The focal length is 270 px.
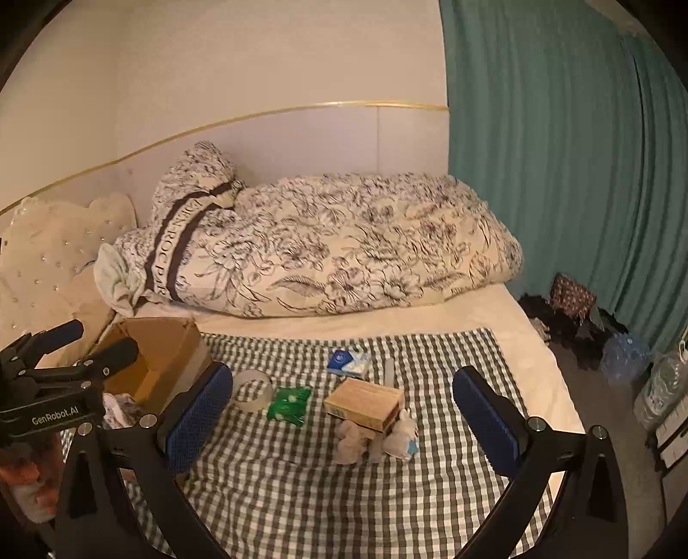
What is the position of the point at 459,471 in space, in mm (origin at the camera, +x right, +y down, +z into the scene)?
(168, 264, 290)

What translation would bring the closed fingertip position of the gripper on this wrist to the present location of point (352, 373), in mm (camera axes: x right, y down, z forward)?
(16, 115, 334)

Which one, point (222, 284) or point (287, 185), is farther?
point (287, 185)

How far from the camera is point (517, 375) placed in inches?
16.16

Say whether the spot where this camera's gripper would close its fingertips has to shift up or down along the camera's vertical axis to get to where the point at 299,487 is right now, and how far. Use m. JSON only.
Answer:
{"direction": "down", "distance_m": 0.241}

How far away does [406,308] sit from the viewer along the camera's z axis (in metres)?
0.646

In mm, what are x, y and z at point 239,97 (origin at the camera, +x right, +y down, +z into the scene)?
(-521, -962, 1003)

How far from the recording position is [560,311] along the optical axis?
52.43 inches

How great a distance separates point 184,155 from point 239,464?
111.7cm

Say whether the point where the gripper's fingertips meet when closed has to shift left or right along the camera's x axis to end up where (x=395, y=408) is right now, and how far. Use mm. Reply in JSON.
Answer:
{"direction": "right", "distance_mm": 76}

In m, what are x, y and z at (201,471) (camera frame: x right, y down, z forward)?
(-0.220, 0.282, 0.295)

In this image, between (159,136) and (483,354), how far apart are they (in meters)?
1.839

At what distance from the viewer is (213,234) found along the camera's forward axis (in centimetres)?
62.3

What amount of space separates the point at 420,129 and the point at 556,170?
32.93 inches

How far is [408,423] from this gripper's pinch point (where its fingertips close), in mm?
281

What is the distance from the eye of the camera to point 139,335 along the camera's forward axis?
42.4cm

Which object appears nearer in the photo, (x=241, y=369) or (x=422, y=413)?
(x=422, y=413)

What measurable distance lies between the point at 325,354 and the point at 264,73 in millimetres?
1296

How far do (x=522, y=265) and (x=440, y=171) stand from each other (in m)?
0.633

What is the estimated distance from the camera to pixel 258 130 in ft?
3.582

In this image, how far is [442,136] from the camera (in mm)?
1023

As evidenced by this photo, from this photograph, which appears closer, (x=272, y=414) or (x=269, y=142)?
(x=272, y=414)

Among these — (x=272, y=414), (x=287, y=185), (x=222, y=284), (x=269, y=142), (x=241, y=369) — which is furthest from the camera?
(x=269, y=142)

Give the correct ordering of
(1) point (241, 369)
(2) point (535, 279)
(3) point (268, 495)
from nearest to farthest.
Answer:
(3) point (268, 495) → (1) point (241, 369) → (2) point (535, 279)

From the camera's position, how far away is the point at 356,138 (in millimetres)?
1081

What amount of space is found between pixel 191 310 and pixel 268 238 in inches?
12.81

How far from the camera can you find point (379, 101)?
97.8 cm
